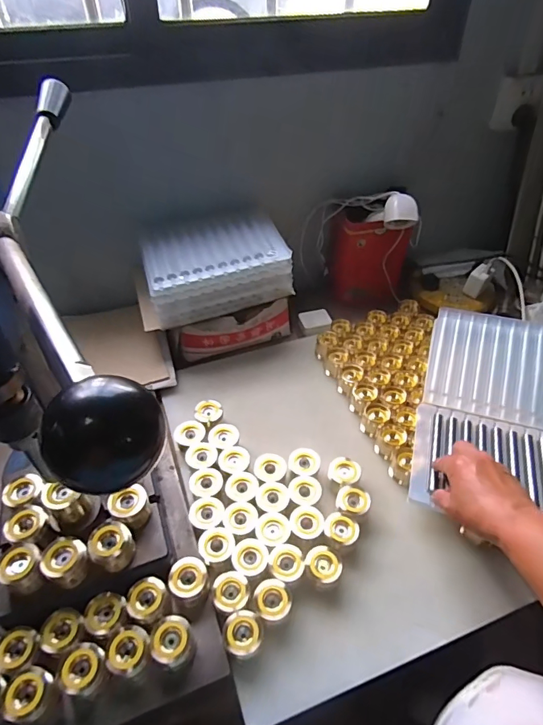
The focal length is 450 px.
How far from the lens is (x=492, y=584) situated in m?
0.518

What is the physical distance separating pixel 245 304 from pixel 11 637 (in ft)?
1.674

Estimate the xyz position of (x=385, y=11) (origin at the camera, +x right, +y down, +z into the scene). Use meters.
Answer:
(0.171, -0.526, 0.671)

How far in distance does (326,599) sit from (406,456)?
0.211 metres

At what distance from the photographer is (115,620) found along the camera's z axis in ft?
1.487

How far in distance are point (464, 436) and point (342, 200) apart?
1.533 feet

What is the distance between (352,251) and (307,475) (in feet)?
1.473

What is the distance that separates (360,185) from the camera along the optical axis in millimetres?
814

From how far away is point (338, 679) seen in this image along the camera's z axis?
18.23 inches

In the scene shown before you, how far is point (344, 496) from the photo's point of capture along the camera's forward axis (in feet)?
1.869

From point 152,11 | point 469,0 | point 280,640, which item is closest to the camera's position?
point 280,640

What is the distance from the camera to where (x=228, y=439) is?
24.83 inches

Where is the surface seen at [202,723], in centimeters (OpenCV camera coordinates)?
(-11.6, 60.6, 75.4)

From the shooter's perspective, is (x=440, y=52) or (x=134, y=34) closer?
(x=134, y=34)

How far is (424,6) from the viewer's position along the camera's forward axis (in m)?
0.669

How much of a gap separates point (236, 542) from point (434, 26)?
0.796 meters

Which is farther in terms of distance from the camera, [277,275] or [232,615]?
[277,275]

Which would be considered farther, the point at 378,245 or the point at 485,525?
the point at 378,245

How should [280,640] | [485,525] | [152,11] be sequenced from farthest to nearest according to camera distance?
[152,11] > [280,640] > [485,525]

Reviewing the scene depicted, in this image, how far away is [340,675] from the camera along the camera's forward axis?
0.465m

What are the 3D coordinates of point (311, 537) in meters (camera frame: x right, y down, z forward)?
(0.047, 0.207, 0.529)

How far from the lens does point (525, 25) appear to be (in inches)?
28.08

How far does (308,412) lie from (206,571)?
28.6 cm
